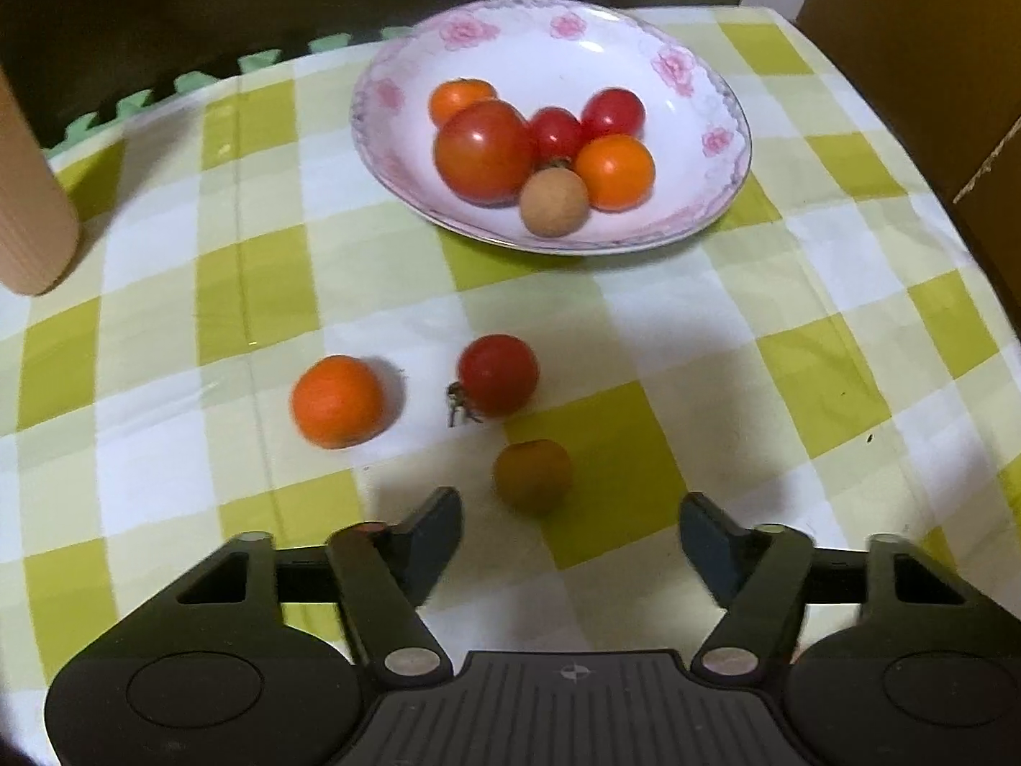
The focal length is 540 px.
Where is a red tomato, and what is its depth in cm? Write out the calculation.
Location: (497, 374)
Opposite edges: (486, 335), (512, 413)
Apparent size = sqrt((512 - 486)^2 + (413 - 335)^2) = 82 px
True size ≈ 2.8 cm
Distance from the camera = focal length * true size / apparent size = 540 * 2.8 / 82 = 18.4 cm
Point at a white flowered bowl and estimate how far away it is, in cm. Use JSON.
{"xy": [731, 130], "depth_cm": 23.2}
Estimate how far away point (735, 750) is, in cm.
4.5
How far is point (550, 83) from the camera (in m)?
0.256
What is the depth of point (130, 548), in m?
0.141
